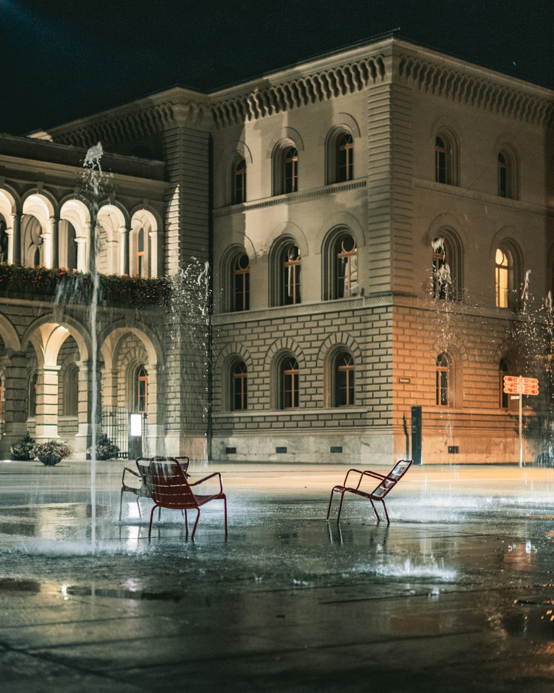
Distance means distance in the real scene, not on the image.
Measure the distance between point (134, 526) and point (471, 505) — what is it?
651 cm

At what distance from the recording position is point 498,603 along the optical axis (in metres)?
7.69

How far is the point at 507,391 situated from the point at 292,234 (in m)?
9.67

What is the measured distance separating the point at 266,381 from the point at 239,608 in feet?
120

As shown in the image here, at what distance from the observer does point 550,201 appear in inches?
1825

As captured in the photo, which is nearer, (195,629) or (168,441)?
(195,629)

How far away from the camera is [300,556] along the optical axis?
10250 mm

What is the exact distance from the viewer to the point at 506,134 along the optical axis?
4450cm

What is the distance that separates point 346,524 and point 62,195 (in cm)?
3253

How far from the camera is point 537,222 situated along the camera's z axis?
150 ft

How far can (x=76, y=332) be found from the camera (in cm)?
4356

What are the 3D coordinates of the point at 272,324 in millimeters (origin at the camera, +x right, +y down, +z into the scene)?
(-174, -829, 44062)

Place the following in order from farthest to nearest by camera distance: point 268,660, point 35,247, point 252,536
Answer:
point 35,247
point 252,536
point 268,660

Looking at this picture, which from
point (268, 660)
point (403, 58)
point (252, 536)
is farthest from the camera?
point (403, 58)

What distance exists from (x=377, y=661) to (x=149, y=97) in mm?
42391

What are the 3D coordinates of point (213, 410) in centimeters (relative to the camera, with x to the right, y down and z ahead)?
(-246, 246, 4588)

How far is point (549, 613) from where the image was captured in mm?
7293

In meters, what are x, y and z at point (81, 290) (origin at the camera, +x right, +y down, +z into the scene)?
(-7.15, -2.04, 43.66)

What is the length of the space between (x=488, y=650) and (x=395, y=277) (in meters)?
34.0

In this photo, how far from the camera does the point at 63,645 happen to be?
20.0 ft

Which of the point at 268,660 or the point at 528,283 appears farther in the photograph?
the point at 528,283

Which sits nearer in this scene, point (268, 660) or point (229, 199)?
point (268, 660)

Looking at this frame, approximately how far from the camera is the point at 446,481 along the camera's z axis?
27078mm
